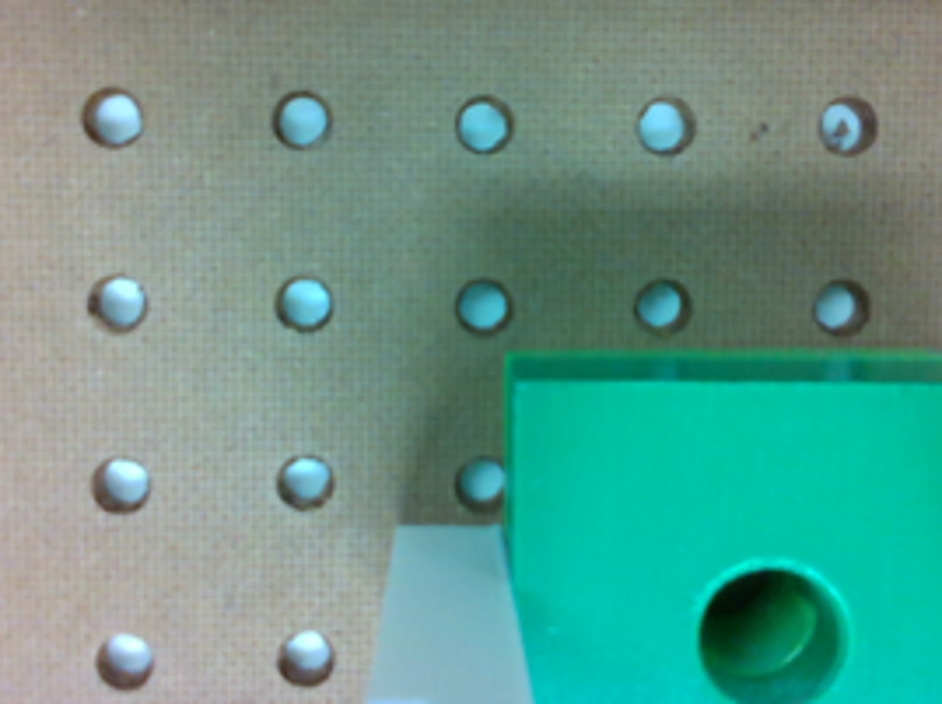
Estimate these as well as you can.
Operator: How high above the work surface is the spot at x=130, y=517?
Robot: roughly 0.000 m
